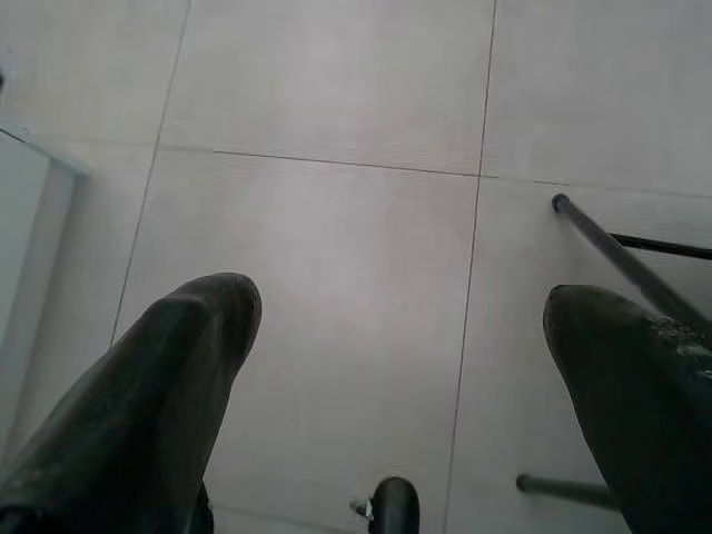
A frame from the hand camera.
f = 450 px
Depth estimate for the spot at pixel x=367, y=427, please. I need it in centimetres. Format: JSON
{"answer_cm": 67.9}
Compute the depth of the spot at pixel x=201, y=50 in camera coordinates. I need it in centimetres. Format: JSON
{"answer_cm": 79.8}
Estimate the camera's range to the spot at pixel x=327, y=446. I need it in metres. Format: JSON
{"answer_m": 0.680}
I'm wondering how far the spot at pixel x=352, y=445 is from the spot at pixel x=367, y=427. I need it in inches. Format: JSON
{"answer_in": 1.4}
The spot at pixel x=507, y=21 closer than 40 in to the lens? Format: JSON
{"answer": true}
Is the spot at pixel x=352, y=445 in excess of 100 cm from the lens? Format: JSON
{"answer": false}
